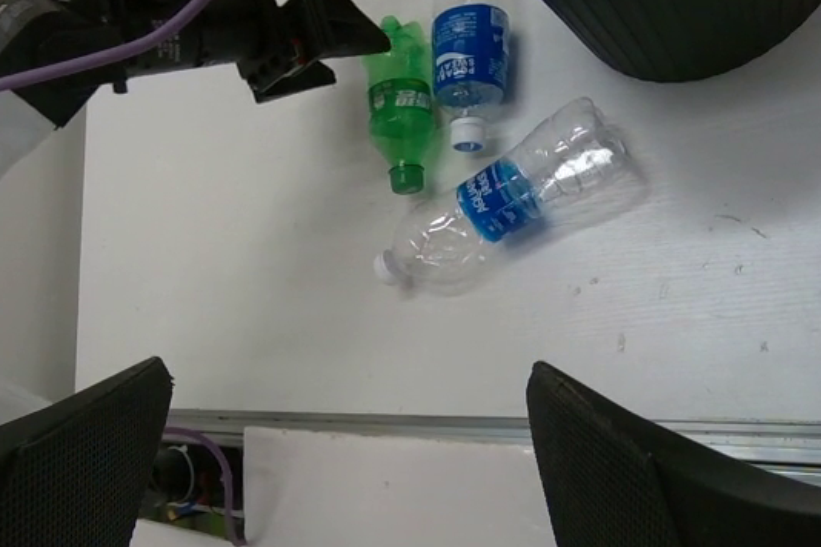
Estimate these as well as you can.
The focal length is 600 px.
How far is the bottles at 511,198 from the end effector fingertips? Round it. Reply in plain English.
About 14 in straight-line.
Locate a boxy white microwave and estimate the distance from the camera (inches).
I can't find the boxy white microwave in this picture.
